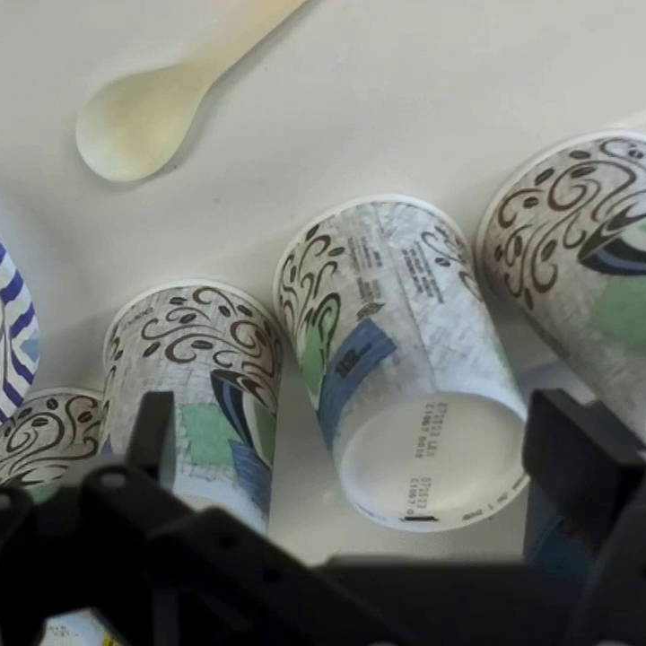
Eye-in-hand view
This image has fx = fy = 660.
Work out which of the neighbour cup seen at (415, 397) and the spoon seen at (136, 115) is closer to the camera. The neighbour cup is closer.
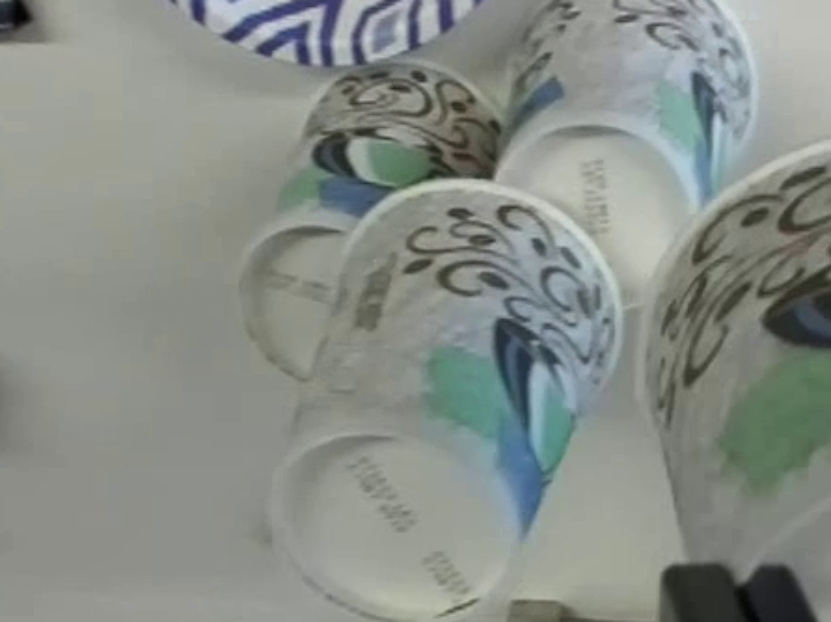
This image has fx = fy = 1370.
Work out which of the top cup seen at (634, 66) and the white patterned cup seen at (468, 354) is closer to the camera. The white patterned cup is closer.
